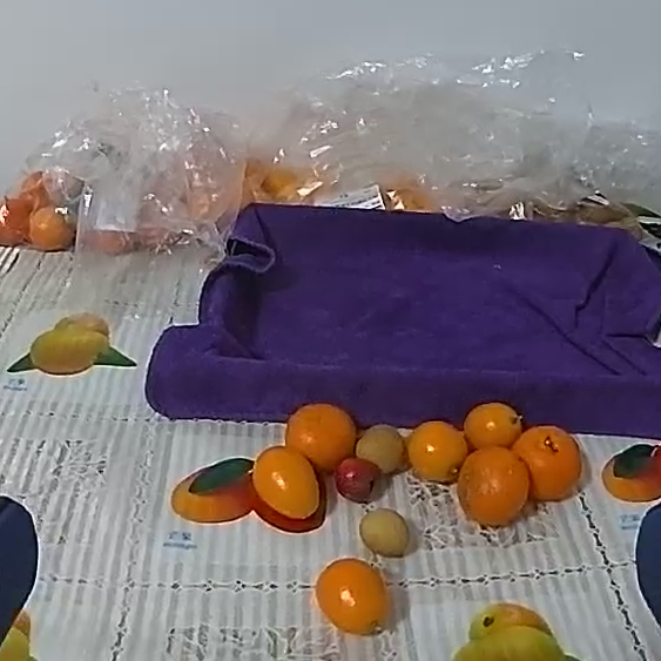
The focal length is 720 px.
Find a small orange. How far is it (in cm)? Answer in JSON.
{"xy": [497, 480], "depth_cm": 35.5}
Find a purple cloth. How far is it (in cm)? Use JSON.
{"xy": [385, 316], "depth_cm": 51.7}
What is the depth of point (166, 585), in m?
0.325
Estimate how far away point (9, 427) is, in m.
0.405
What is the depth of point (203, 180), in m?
0.579
